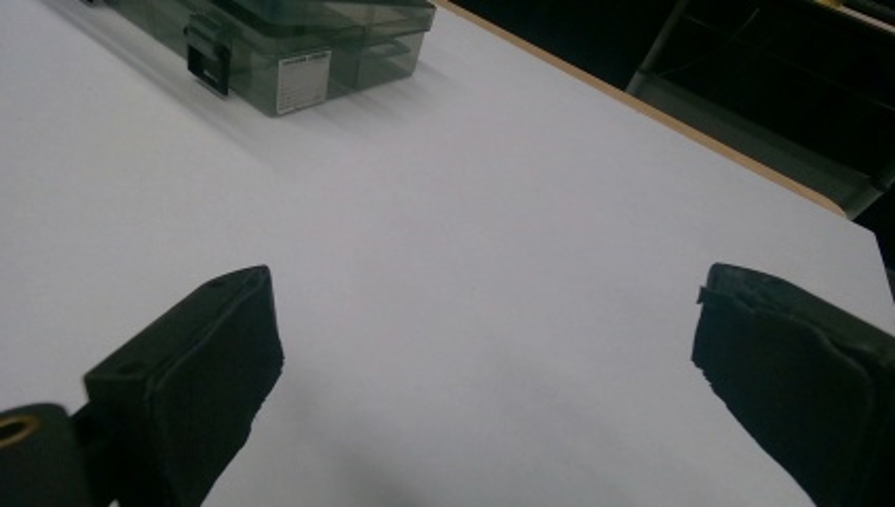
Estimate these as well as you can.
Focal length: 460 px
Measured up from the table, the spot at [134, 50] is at 0.0 cm.
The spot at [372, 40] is 3.6 cm above the table.
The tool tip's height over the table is 5.7 cm.
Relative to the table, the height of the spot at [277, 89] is 1.7 cm.
